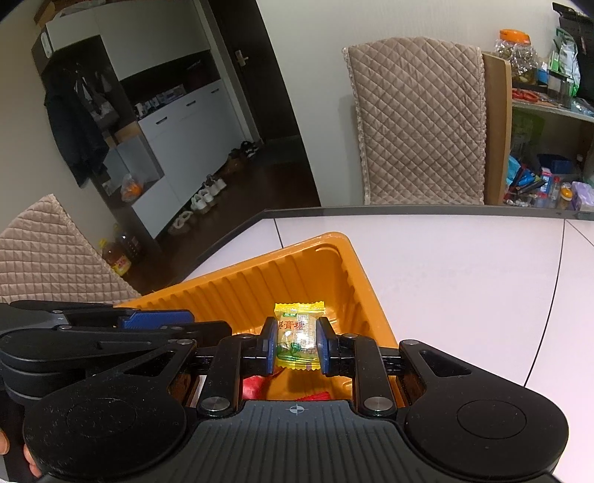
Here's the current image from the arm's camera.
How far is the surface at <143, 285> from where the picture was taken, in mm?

1701 millimeters

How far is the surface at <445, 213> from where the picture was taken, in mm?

319 millimeters

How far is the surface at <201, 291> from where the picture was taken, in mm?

251 millimeters

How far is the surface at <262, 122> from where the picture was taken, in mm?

2783 millimeters

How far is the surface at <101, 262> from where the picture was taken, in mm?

709 millimeters

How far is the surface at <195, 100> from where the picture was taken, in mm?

2091 millimeters

